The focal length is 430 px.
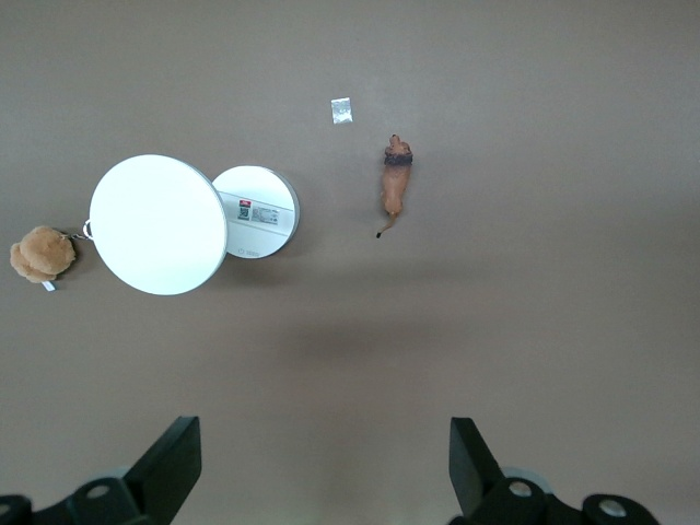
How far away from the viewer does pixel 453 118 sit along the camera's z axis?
538 millimetres

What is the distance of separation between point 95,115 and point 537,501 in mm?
639

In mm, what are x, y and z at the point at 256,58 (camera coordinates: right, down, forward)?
(-122, -262, 528)

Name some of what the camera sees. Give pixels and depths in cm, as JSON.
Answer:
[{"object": "disc", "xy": [158, 224], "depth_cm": 34.8}, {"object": "lion", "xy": [395, 184], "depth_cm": 50.4}]

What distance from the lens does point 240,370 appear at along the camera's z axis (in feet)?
2.016

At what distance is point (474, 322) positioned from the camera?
591mm

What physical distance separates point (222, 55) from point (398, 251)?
0.335 meters

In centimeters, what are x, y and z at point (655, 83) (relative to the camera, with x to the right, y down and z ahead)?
(37.7, -22.9, 52.4)

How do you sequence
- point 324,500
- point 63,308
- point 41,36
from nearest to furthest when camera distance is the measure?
point 41,36 → point 63,308 → point 324,500

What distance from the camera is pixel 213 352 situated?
610mm

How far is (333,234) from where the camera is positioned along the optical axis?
1.875 feet

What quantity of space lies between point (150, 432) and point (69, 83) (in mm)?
500

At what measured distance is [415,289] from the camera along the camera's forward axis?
0.584 metres

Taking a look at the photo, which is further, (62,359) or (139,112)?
(62,359)

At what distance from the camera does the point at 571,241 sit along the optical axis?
565 mm

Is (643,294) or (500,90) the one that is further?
(643,294)

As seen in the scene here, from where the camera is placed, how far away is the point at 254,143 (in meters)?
0.549

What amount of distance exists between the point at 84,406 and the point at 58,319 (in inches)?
5.42
